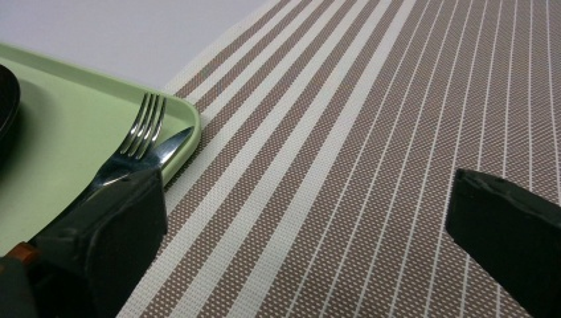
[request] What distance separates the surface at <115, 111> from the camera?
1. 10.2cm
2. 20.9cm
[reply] 2
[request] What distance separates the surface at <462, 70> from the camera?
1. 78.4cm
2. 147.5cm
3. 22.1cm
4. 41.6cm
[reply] 3
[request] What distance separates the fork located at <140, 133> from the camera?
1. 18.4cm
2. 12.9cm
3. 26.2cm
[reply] 1
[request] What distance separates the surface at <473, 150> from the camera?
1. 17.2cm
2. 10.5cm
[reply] 1
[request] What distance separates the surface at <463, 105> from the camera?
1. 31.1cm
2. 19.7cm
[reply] 2
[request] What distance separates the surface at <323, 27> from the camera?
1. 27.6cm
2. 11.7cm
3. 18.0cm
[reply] 1
